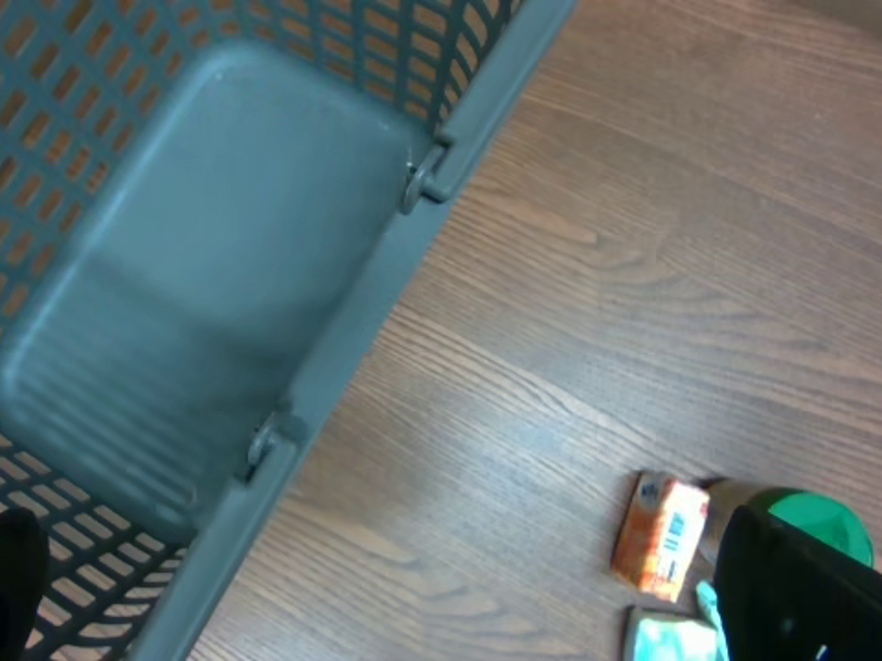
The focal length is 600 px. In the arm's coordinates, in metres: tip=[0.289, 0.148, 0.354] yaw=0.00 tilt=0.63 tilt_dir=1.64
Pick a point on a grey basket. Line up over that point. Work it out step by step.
Grey basket: pixel (114, 193)
Going straight down, the gripper lands at: (384, 461)
Offset right in the picture ≈ -0.210 m
Offset up in the picture ≈ 0.202 m
Picture right, in the arm's axes = (cos(yaw), sin(yaw)) = (cos(0.00), sin(0.00)) = (1.000, 0.000)
Picture up, in the arm's axes = (-sin(yaw), cos(yaw)) = (0.000, 1.000)
Move = offset right · picture right + offset up · picture up = -0.210 · (1.000, 0.000) + 0.202 · (0.000, 1.000) = (-0.210, 0.202) m
Goal = tip + move = (0.289, 0.148) + (-0.210, 0.202) = (0.079, 0.350) m
Distance to move = √((-0.210)² + 0.202²) = 0.291 m
Already lined up (within 0.02 m)? 0.291 ≥ 0.02, so no
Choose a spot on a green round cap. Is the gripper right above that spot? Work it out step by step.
Green round cap: pixel (809, 511)
Going straight down, the gripper lands at: (384, 461)
Offset right in the picture ≈ 0.253 m
Offset up in the picture ≈ -0.024 m
Picture right, in the arm's axes = (cos(yaw), sin(yaw)) = (cos(0.00), sin(0.00)) = (1.000, 0.000)
Picture up, in the arm's axes = (-sin(yaw), cos(yaw)) = (0.000, 1.000)
Move = offset right · picture right + offset up · picture up = 0.253 · (1.000, 0.000) + (-0.024) · (0.000, 1.000) = (0.253, -0.024) m
Goal = tip + move = (0.289, 0.148) + (0.253, -0.024) = (0.542, 0.124) m
Distance to move = √(0.253² + (-0.024)²) = 0.254 m
Lined up (within 0.02 m)? 0.254 ≥ 0.02, so no
